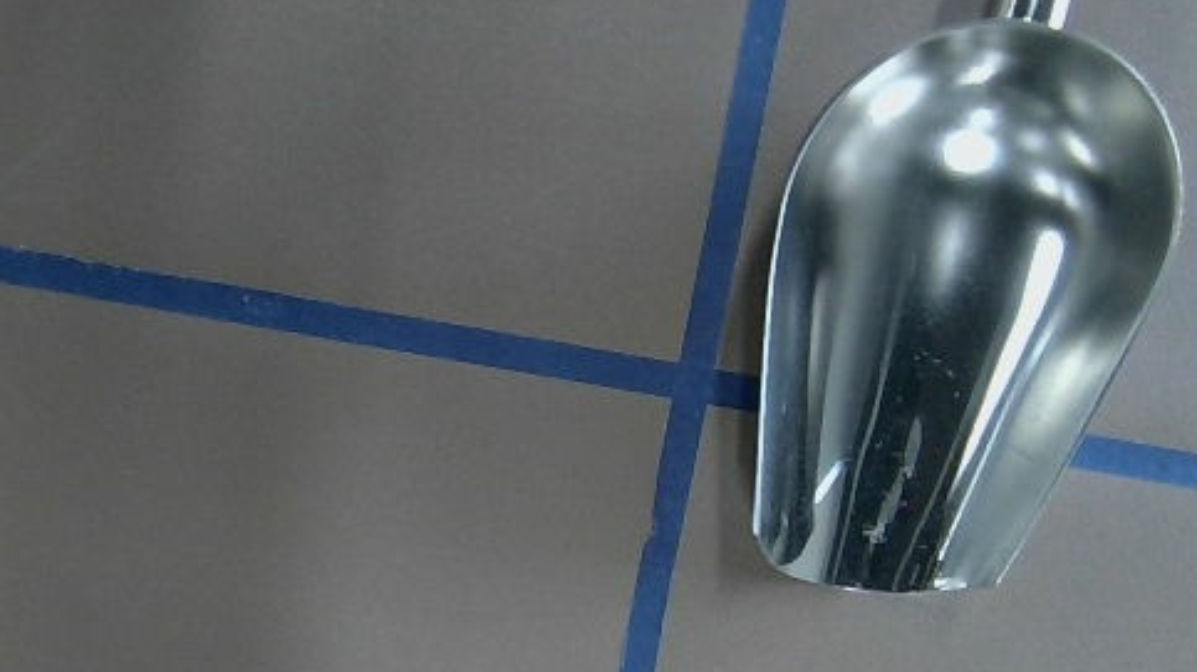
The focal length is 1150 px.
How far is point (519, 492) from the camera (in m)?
0.32
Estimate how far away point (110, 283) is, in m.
0.31
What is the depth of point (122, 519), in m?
0.32
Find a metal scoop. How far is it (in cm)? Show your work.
Position in the image: (965, 306)
Edge pixels: (812, 581), (1064, 34)
Apparent span = √((1064 - 812)² + (581 - 34)²) = 602 px
Real span ≈ 14.5 cm
Distance from the camera = focal length × real span / apparent span = 1150 × 14.5 / 602 = 27.7 cm
